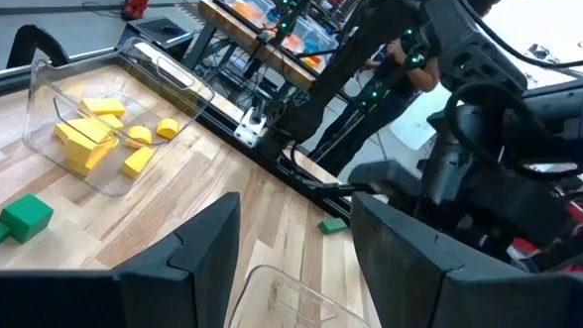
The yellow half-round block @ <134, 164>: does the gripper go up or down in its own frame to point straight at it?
down
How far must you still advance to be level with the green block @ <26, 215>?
16.4 cm
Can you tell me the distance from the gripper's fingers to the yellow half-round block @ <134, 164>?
38.8 cm
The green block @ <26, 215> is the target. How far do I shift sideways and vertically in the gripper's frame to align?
24.1 cm to the left / 10.3 cm down
